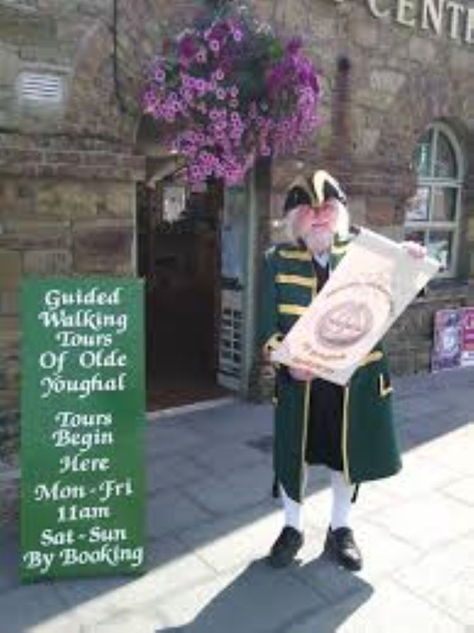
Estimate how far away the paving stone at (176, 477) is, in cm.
465.6
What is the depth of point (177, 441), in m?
5.21
